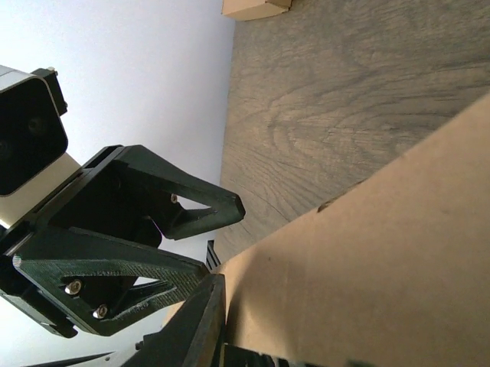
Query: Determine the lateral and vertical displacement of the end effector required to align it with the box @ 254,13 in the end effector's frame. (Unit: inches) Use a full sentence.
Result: To center the box @ 254,13 on the tool axis, the gripper moves 0.3 inches right and 4.4 inches up.
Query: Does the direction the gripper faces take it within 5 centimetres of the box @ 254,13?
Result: No
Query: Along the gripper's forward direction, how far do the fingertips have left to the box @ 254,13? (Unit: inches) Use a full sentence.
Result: In the gripper's forward direction, the gap from the tips to the box @ 254,13 measures 15.5 inches.
